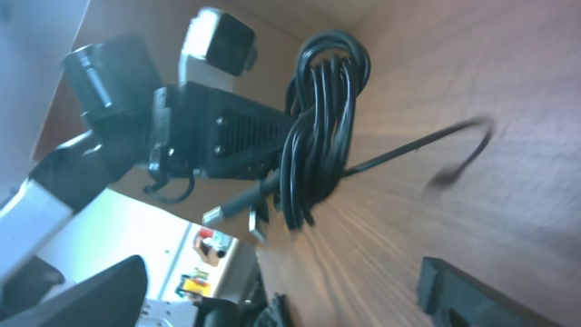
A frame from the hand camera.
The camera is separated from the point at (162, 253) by 2.375 meters.
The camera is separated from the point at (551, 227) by 0.201 meters.
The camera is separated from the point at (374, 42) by 0.674 meters.
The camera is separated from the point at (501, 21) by 0.322 meters.
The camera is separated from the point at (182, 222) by 2.376 meters.
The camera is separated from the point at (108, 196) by 2.286 meters.
